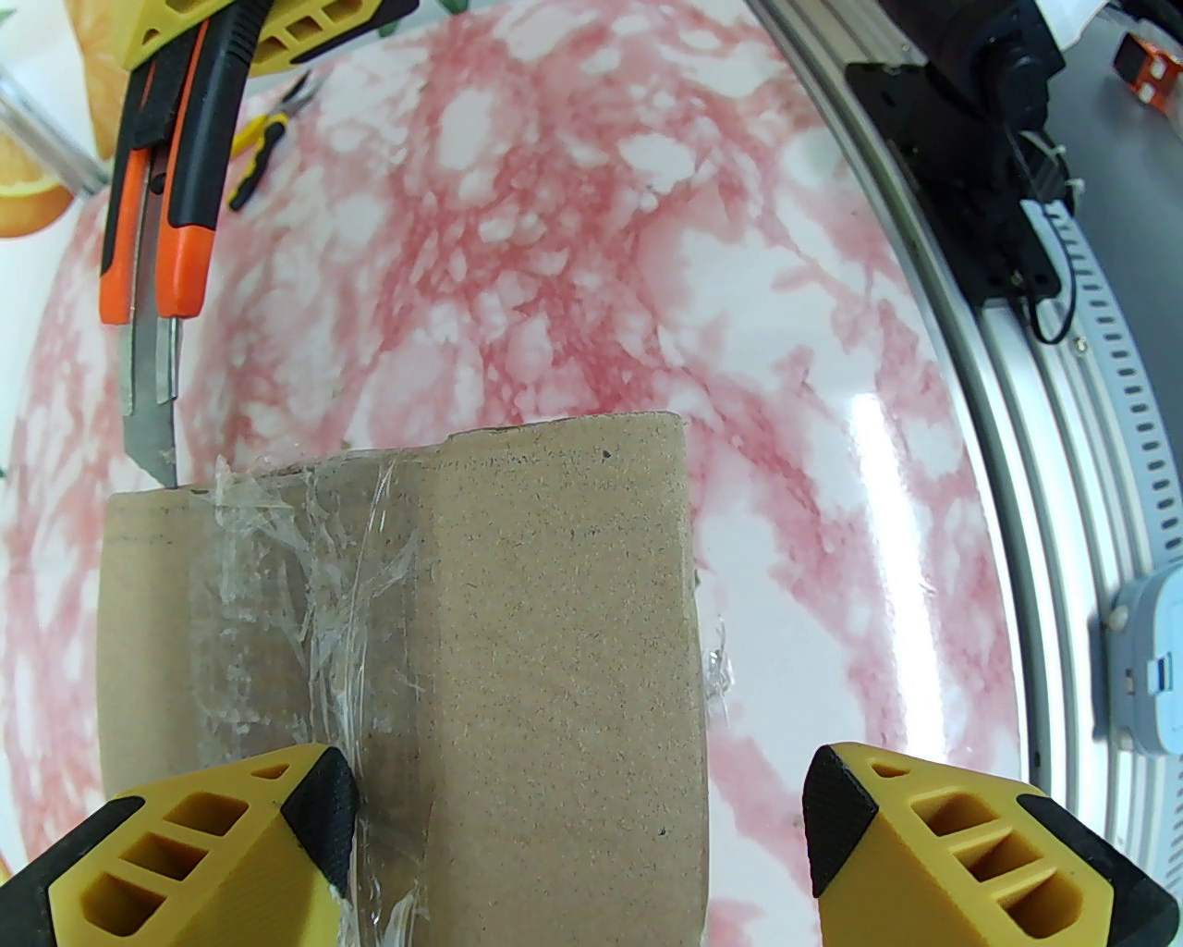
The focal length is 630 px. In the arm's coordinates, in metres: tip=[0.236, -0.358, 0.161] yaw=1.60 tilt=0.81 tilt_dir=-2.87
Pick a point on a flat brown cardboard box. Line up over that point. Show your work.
Flat brown cardboard box: pixel (554, 648)
Where the gripper would land: (544, 764)
Gap right in the image: about 0.003 m
Gap up in the image: about 0.020 m
Image right, in the arm's axes = (cos(yaw), sin(yaw)) = (cos(1.60), sin(1.60)) = (-0.029, 1.000)
Image up, in the arm's axes = (-sin(yaw), cos(yaw)) = (-1.000, -0.029)
Move = gap right * image right + gap up * image up = 0.003 * (-0.029, 1.000) + 0.020 * (-1.000, -0.029) = (-0.020, 0.002) m
New position = tip + move = (0.236, -0.358) + (-0.020, 0.002) = (0.216, -0.356) m
Distance to move = sqrt((-0.020)^2 + 0.002^2) = 0.02010 m
Lined up to begin with (within 0.02 m)? 0.02010 >= 0.02, so no
